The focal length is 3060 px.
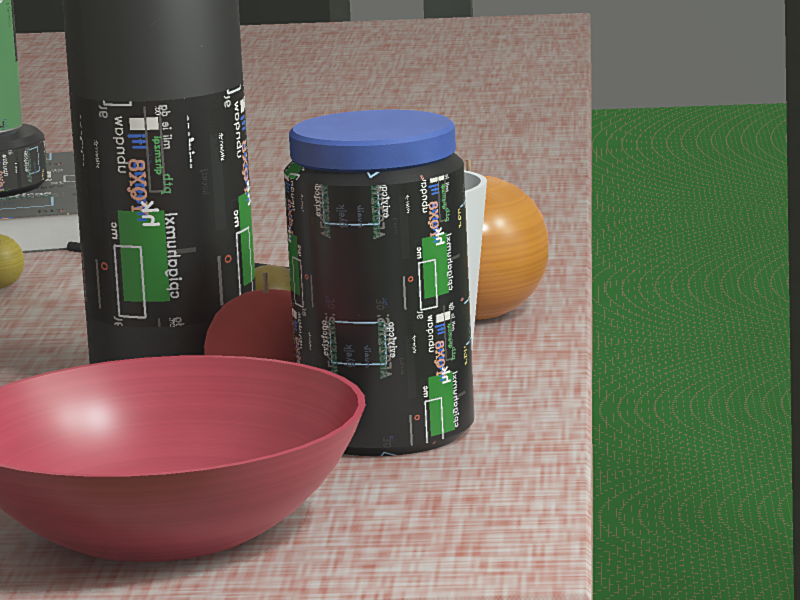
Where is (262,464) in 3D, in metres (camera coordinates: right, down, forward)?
(-0.057, 0.068, 1.263)

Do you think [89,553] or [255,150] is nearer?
[89,553]

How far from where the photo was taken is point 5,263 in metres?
1.78

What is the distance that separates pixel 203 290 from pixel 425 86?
2.804 feet

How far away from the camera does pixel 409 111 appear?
57.71 inches

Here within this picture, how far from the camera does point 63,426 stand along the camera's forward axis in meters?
1.40

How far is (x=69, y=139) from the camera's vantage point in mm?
2226

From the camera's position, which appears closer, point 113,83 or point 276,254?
point 113,83

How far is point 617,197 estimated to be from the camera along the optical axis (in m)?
5.20

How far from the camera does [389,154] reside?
140.3cm

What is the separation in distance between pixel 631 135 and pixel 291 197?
14.154 feet

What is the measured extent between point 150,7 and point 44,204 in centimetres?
43.1

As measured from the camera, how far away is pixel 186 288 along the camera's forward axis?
1.53 metres

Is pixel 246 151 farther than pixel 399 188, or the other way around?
pixel 246 151

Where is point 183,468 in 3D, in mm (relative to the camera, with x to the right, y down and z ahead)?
(-99, 77, 1401)

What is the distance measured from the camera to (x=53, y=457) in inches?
54.67

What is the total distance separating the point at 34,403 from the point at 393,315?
170mm
